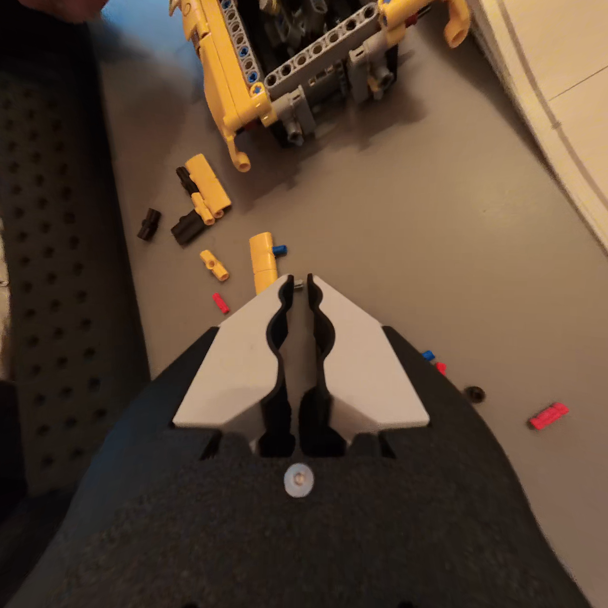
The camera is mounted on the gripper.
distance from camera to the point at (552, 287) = 4.6 inches
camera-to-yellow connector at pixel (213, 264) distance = 6.9 inches
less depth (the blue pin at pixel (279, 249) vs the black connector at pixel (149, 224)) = the blue pin
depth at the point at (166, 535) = 1.7 inches
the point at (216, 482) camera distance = 1.9 inches
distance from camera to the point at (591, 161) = 4.5 inches
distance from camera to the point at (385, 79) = 4.7 inches
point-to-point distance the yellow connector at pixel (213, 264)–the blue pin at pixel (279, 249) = 2.0 inches
